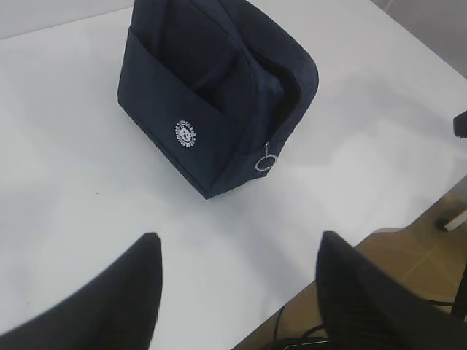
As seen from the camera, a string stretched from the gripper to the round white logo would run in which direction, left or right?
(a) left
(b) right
(a)
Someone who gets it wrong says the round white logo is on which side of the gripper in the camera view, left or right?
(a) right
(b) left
(a)
